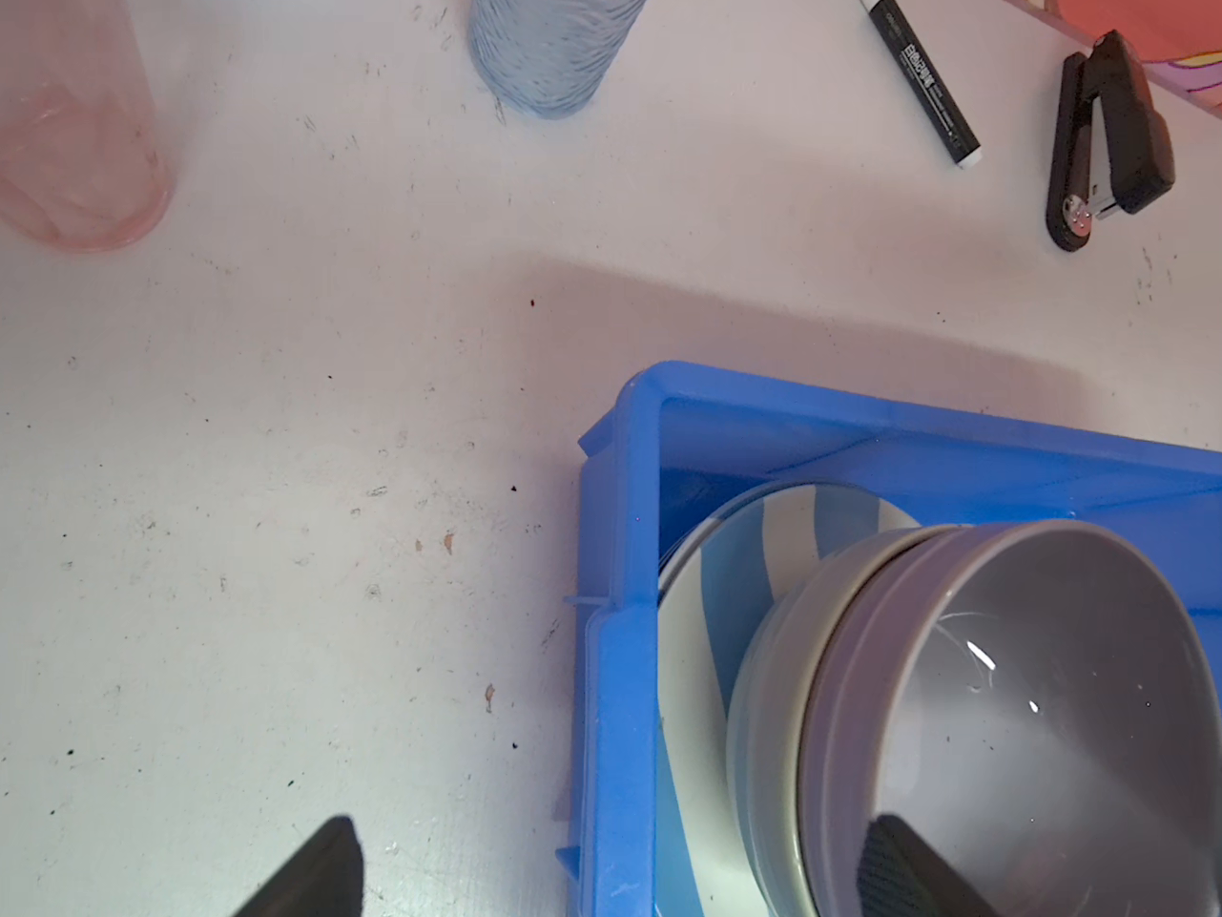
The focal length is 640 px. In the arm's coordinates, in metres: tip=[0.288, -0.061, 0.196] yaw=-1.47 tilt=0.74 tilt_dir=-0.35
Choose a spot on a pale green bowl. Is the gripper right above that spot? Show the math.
Pale green bowl: at (769, 754)
Where the gripper would land: (441, 707)
Gap right in the image ≈ 0.083 m
Gap up in the image ≈ -0.005 m
Image right, in the arm's axes = (cos(yaw), sin(yaw)) = (cos(-1.47), sin(-1.47)) = (0.101, -0.995)
Image up, in the arm's axes = (-sin(yaw), cos(yaw)) = (0.995, 0.101)
Move = gap right × image right + gap up × image up = 0.083 × (0.101, -0.995) + (-0.005) × (0.995, 0.101) = (0.003, -0.083) m
New position = tip + move = (0.288, -0.061) + (0.003, -0.083) = (0.291, -0.144) m
Length of the move = √(0.003² + (-0.083)²) = 0.083 m
Lined up (within 0.02 m)? 0.083 ≥ 0.02, so no
